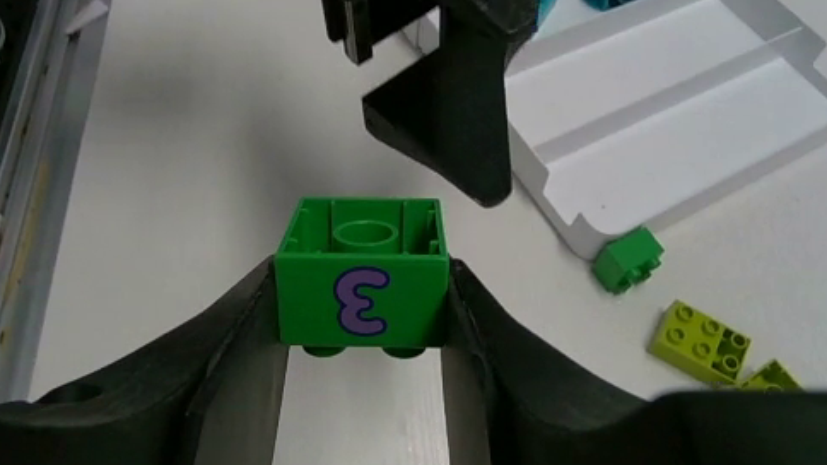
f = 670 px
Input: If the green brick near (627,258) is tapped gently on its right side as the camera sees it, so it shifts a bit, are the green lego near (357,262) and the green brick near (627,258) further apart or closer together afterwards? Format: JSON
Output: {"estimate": "closer together"}
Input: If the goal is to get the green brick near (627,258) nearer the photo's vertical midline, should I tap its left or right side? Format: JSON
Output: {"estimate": "right"}
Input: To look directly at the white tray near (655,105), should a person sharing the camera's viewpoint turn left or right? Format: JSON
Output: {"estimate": "right"}
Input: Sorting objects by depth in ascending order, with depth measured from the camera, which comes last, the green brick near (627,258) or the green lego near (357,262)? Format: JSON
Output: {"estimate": "the green brick"}
